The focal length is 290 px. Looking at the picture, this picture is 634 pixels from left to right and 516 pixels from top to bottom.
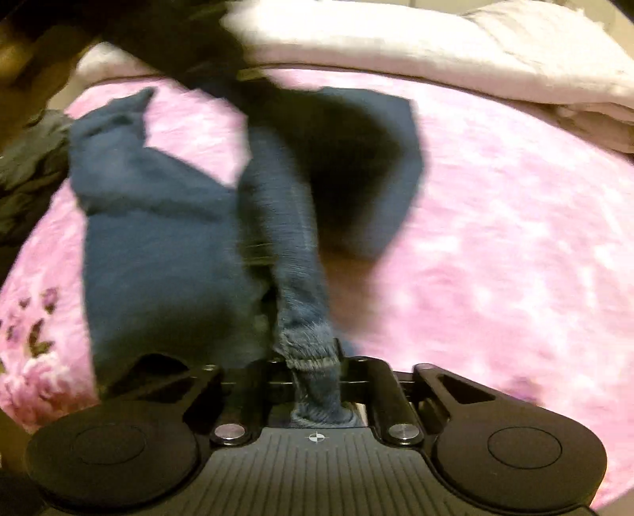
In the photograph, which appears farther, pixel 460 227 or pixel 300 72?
pixel 300 72

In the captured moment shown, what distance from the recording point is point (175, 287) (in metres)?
0.268

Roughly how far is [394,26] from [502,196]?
48.2 cm

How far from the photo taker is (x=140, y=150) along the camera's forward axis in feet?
1.325

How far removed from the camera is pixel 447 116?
42.6cm

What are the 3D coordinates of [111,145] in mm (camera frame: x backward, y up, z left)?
(-416, 232, 369)

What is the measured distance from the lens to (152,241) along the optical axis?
0.299 m

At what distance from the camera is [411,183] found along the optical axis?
339 millimetres

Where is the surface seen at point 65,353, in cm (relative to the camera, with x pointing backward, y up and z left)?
(-23.8, -9.3, 27.9)

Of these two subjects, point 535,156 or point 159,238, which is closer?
point 159,238

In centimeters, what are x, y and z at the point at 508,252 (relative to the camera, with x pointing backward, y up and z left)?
(-28.8, 2.2, -22.8)

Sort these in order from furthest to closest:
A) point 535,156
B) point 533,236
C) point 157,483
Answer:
point 535,156
point 533,236
point 157,483

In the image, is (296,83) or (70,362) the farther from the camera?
(296,83)

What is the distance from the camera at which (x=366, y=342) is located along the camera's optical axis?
0.815 feet

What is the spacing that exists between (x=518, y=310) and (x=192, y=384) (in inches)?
12.09

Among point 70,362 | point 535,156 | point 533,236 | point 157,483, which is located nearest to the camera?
point 157,483

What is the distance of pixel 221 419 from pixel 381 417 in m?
0.037

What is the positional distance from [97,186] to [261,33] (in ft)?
1.708

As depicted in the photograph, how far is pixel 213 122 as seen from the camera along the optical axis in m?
0.428

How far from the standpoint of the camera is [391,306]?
26.4 cm

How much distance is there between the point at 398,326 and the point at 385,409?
0.656ft

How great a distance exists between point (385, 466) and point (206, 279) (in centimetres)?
25.6

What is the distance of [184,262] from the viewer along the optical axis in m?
0.283
